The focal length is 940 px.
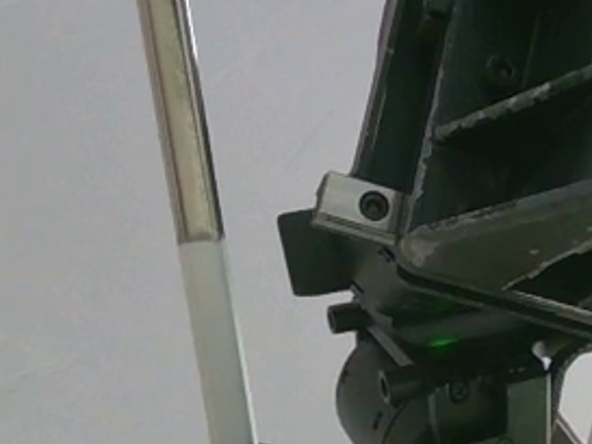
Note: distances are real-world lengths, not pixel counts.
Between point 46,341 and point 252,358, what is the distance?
0.433 feet

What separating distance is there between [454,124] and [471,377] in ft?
0.370

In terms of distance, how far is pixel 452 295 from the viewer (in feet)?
0.591

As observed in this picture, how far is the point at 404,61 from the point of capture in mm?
207

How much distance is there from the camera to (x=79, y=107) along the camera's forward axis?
0.613 meters

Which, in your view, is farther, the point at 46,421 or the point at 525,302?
the point at 46,421

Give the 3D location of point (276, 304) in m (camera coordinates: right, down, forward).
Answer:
(-0.012, 0.058, 0.655)

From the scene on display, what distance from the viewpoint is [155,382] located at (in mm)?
648

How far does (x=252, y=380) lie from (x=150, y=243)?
4.60 inches

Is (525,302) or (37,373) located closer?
(525,302)

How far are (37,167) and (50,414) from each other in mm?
161

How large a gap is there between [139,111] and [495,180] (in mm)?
468

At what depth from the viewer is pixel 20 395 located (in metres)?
0.635

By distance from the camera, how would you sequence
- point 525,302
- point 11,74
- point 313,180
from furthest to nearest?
point 313,180 → point 11,74 → point 525,302

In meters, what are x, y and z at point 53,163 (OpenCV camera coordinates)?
(-0.144, -0.033, 0.615)

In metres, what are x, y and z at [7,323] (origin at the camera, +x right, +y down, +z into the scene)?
(-0.178, 0.067, 0.626)

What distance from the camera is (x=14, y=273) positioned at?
24.47 inches

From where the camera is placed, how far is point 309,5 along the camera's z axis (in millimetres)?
628

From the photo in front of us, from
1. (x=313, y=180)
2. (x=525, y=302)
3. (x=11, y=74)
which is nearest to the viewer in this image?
(x=525, y=302)

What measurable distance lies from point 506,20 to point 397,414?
0.138 metres

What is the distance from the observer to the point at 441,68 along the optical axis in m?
0.184

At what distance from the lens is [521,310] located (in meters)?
0.183
